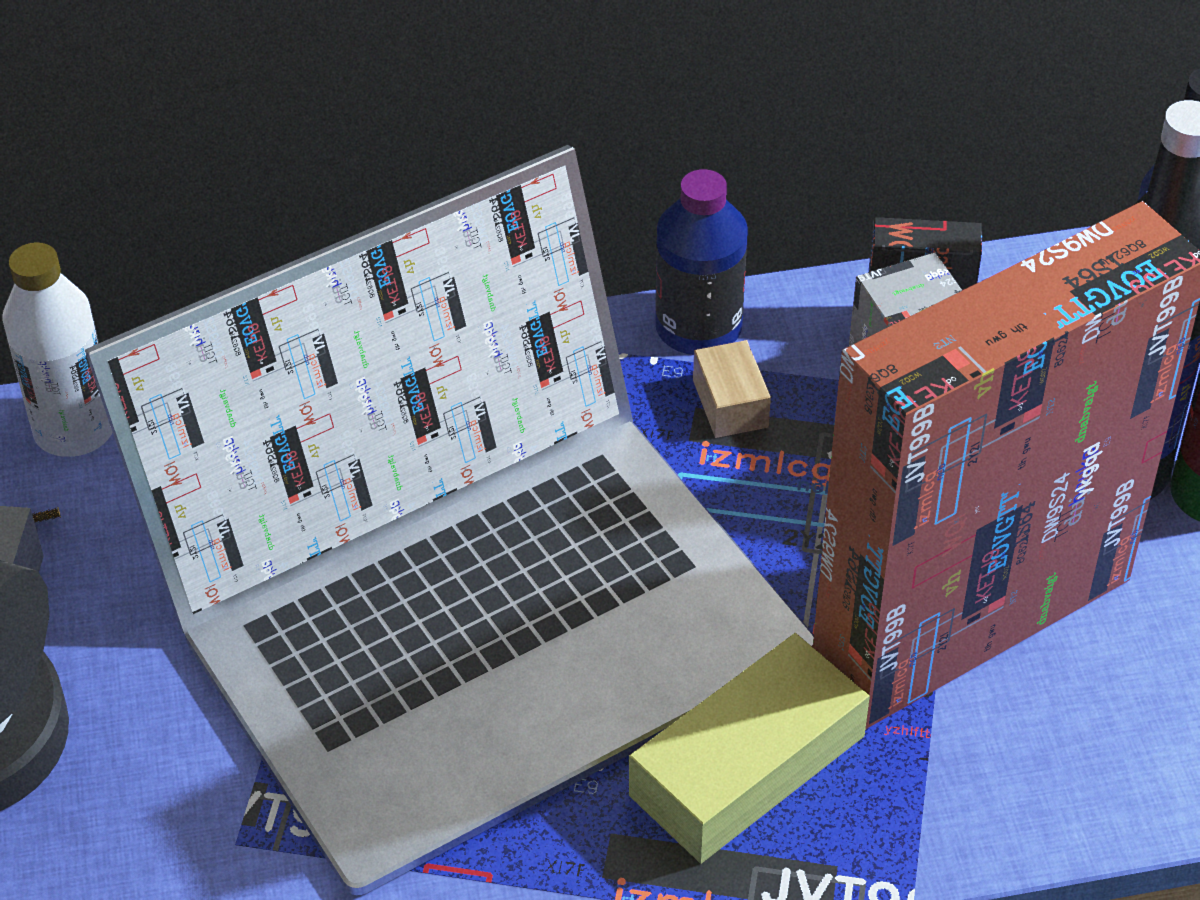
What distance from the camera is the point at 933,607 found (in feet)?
4.823

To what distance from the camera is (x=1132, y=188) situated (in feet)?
7.312

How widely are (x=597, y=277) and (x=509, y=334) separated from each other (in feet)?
0.228

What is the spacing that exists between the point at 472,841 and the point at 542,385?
1.026ft

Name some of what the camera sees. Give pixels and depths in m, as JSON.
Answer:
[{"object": "box", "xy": [747, 746], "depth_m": 1.466}]

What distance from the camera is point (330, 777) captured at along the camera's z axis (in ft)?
4.891

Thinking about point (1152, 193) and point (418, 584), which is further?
point (418, 584)

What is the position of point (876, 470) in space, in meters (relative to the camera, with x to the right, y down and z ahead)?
(0.150, 0.011, 1.365)

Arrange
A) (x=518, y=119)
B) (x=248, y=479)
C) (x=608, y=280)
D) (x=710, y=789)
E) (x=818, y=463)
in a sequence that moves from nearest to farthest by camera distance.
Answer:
(x=710, y=789), (x=248, y=479), (x=818, y=463), (x=518, y=119), (x=608, y=280)

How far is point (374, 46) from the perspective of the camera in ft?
6.371

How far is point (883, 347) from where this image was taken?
1.340 m

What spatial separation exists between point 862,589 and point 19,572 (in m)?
0.478

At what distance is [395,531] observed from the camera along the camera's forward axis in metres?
1.613

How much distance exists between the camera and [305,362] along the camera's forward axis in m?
1.532

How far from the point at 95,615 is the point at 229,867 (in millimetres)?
210

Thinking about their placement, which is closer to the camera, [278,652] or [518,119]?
[278,652]

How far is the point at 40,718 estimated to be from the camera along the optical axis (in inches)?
58.75

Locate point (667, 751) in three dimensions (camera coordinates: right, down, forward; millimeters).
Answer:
(39, 175, 1464)
